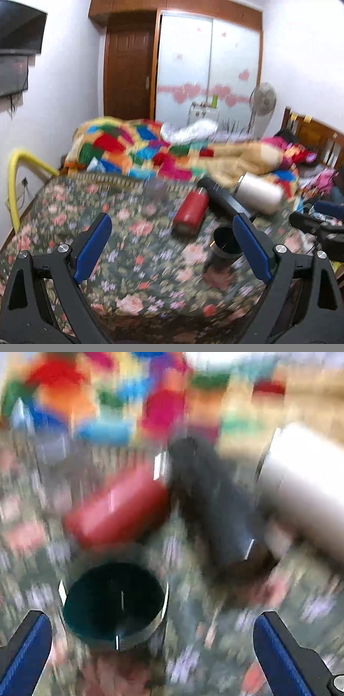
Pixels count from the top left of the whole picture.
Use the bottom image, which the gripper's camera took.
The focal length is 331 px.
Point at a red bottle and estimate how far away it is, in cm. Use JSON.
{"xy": [117, 509], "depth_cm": 31.0}
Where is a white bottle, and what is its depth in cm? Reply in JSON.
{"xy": [325, 496], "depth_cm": 26.9}
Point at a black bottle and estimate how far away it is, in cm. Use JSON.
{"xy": [218, 512], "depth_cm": 28.3}
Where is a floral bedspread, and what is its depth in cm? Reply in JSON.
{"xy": [203, 693], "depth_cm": 23.8}
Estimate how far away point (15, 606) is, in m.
0.314
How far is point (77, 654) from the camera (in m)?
0.273
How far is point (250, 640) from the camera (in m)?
0.261
